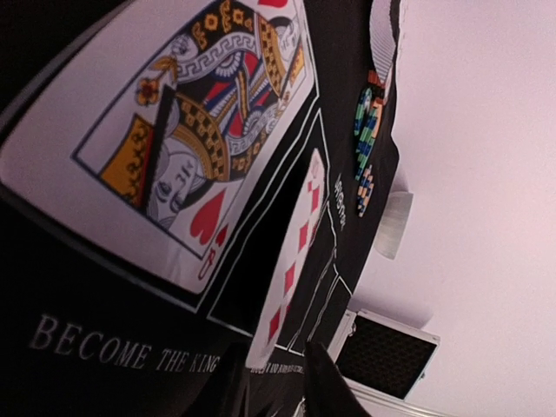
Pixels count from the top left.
In this image, the depth of pixel (481, 382) is roughly 612 mm.
In this image, the depth of pixel (290, 229) is roughly 121 mm.
In this image, the depth of pixel (211, 362) is roughly 98 mm.
